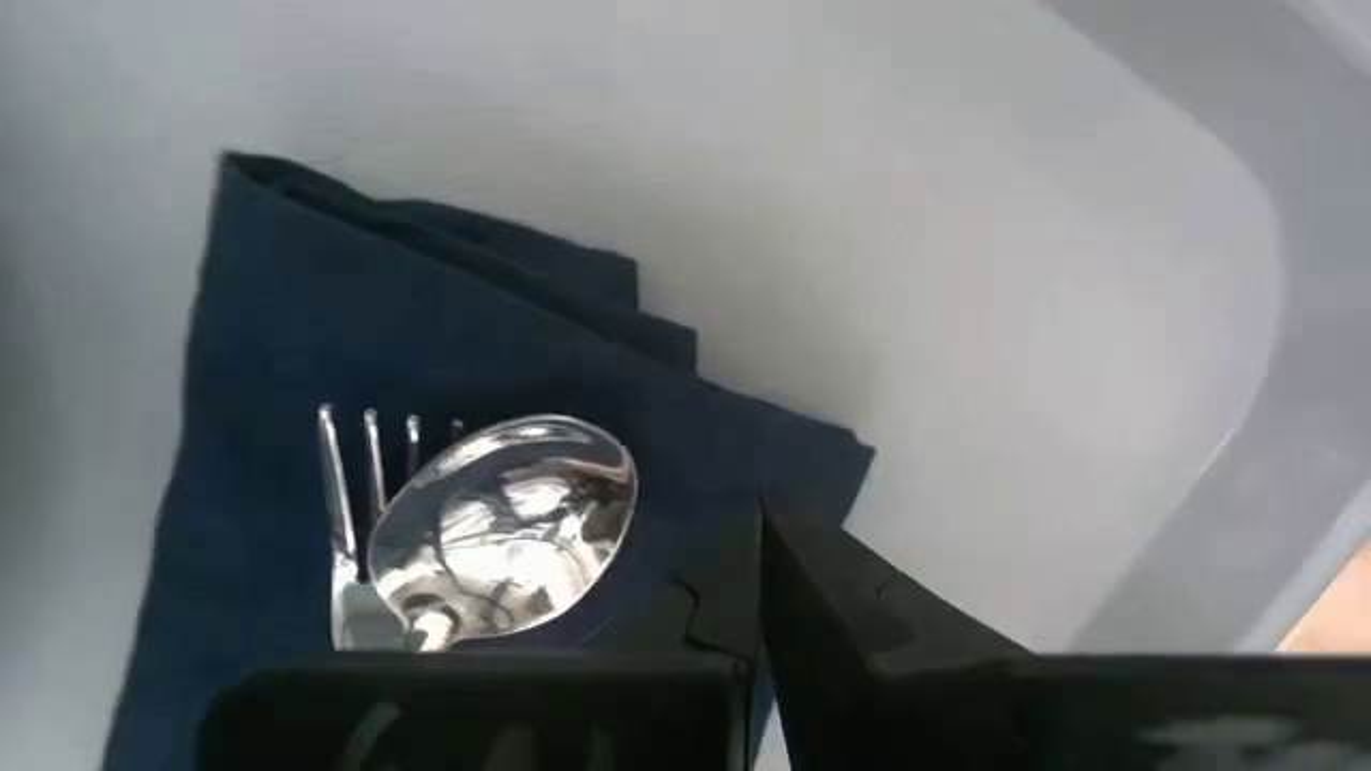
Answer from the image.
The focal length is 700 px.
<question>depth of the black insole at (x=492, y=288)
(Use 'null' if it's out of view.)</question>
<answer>null</answer>
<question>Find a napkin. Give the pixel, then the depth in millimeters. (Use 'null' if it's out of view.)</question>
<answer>(x=322, y=322), 116 millimeters</answer>
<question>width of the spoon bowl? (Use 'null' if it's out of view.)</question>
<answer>48 millimeters</answer>
